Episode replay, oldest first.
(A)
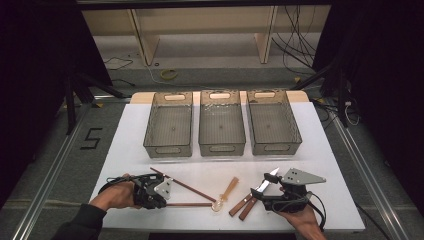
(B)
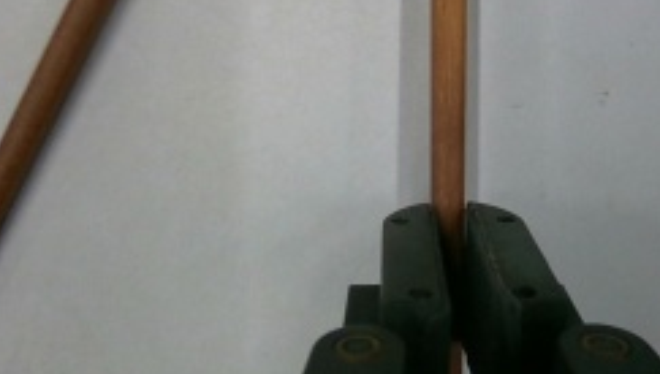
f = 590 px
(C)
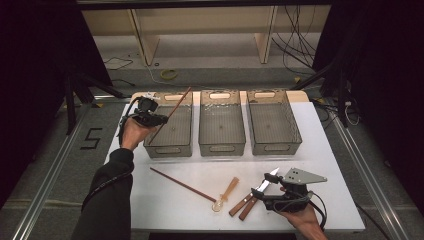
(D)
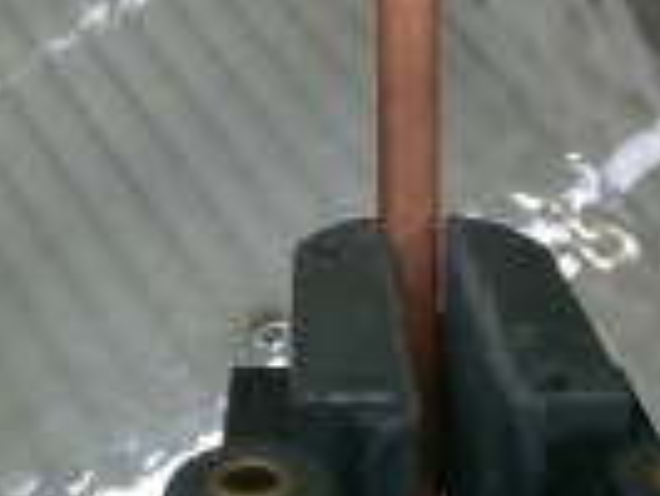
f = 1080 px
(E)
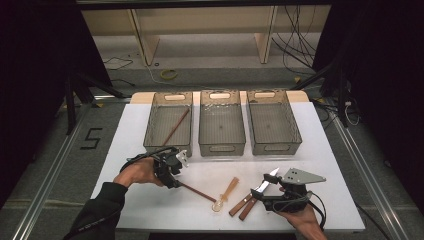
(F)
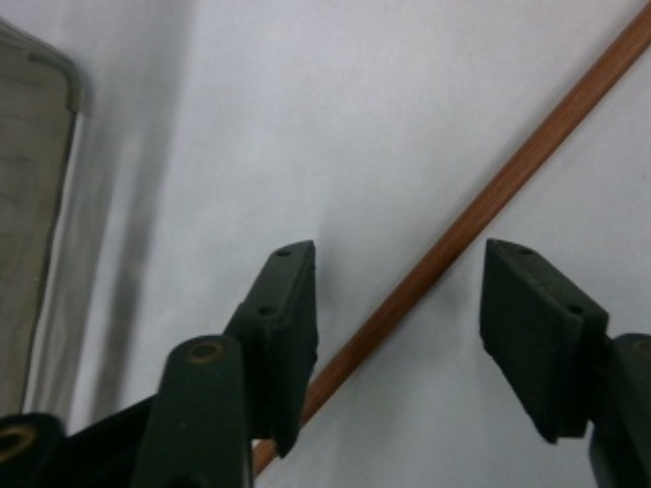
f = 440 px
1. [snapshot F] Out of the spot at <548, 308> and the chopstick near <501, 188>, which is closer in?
the spot at <548, 308>
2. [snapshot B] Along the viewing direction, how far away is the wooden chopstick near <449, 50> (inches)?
3.7 inches
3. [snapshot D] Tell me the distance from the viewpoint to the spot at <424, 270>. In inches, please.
3.8 inches
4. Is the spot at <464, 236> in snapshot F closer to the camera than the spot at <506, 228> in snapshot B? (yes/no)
no
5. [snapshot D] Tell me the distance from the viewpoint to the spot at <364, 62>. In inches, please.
9.1 inches
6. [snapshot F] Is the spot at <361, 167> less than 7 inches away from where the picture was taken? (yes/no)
yes
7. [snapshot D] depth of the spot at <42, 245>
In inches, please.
8.3 inches
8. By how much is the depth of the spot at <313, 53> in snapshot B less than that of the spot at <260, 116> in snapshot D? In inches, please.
4.2 inches
